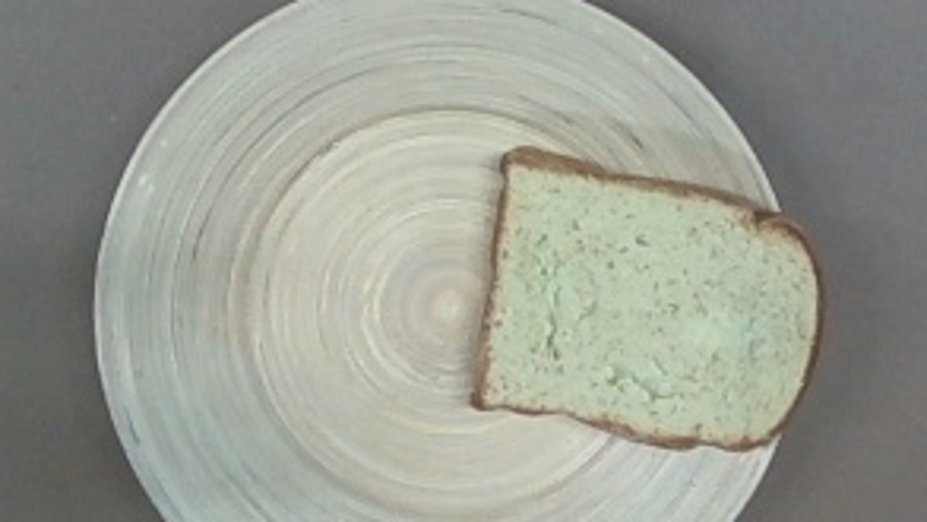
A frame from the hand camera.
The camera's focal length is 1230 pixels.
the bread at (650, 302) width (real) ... 14.0 centimeters
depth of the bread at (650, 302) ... 51.3 centimeters
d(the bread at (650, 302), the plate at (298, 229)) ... 16.0 centimeters
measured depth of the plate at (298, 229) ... 54.7 centimeters
